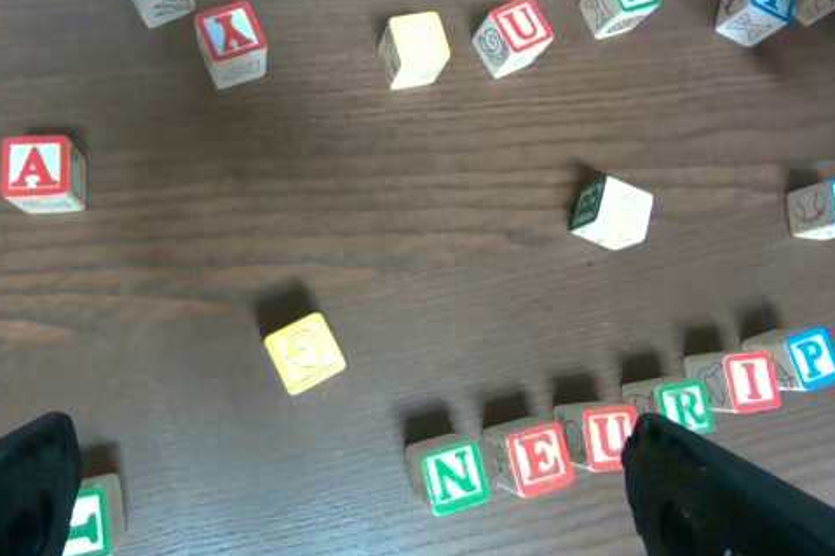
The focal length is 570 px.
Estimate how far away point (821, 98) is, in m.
0.393
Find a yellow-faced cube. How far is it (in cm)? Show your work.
Position in the image: (305, 356)
Edges: (291, 325), (318, 382)
Span in pixels = sqrt((318 - 291)**2 + (382 - 325)**2) = 63 px
Physical span ~ 3.0 cm
Depth = focal length * physical span / span in pixels = 570 * 3.0 / 63 = 27.1 cm
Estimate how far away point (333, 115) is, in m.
0.330
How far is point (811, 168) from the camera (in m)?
0.380
